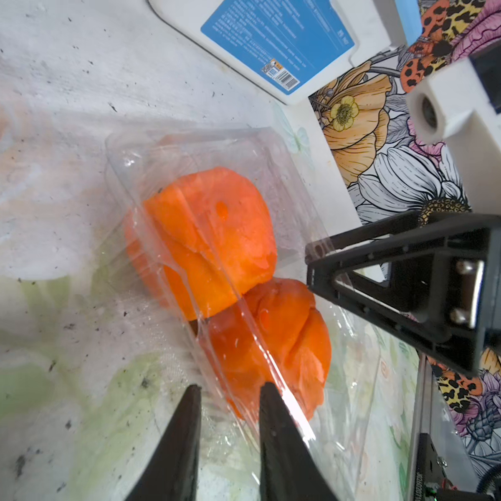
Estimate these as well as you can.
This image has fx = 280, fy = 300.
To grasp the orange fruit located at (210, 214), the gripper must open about 5.3 cm.
